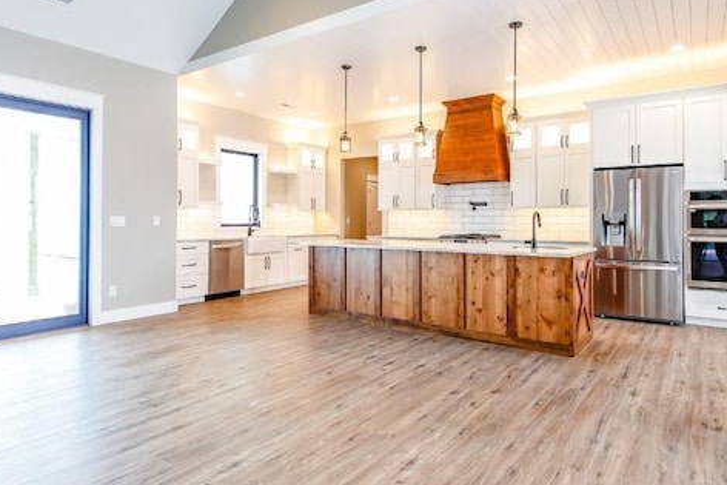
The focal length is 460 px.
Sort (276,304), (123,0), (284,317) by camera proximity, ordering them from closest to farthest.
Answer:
(123,0), (284,317), (276,304)

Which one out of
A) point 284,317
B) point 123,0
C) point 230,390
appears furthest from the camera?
point 284,317

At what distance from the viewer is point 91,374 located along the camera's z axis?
3526 mm

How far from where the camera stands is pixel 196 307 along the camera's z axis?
20.9 ft

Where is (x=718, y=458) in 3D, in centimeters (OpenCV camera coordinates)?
(172, 104, 218)

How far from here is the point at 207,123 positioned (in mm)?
7272

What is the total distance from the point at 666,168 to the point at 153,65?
236 inches

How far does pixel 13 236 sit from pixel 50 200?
487mm

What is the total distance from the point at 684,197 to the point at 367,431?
453 cm

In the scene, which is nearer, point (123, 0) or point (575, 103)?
point (123, 0)

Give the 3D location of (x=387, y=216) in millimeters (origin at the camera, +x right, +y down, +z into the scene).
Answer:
(446, -488, 8311)

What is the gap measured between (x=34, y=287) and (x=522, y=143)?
6194 millimetres

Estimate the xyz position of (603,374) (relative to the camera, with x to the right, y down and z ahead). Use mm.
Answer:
(1785, 980, 3377)

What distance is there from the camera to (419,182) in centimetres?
754

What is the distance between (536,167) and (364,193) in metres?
3.92

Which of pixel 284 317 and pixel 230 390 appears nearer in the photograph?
pixel 230 390

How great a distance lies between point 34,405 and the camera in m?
2.97

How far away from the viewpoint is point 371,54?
508 centimetres

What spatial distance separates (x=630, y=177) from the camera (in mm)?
5189

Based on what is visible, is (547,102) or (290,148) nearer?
(547,102)

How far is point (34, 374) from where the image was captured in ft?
11.6

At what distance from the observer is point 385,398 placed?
2.99 meters

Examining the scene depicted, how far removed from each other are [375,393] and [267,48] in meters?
3.48
